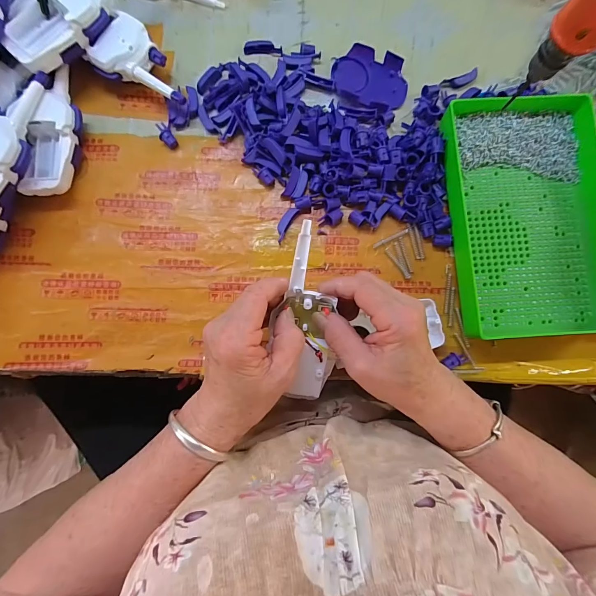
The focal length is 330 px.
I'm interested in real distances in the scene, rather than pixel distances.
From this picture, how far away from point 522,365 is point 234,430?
0.979 ft

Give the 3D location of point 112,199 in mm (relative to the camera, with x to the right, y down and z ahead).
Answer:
(-200, -107, 357)

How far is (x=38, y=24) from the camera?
1.128 feet

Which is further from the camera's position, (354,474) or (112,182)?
(112,182)

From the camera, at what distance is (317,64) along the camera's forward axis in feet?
1.241

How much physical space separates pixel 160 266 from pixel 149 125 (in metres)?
0.163

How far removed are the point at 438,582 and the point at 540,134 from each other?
0.413 meters

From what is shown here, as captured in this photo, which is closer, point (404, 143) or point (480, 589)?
point (480, 589)

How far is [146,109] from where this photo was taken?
1.219 feet

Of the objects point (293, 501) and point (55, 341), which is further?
point (55, 341)

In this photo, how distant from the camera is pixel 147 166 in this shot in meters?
0.363

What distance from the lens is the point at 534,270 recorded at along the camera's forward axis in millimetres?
343

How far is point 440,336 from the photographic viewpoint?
0.330m

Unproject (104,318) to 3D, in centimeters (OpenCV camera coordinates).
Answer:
(-19.9, 2.1, 33.9)

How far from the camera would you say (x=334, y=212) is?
0.347 m

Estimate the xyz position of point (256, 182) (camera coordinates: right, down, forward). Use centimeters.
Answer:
(-4.6, -12.7, 36.4)

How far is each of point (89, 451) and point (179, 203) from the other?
1.243 feet

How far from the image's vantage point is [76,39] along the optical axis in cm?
33.0

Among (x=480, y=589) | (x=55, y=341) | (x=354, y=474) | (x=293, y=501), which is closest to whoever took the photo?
(x=480, y=589)

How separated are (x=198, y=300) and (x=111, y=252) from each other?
0.106m

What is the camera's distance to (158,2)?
1.265 feet

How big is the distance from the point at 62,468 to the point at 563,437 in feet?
3.653

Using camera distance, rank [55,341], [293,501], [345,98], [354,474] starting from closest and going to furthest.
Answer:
1. [293,501]
2. [354,474]
3. [55,341]
4. [345,98]
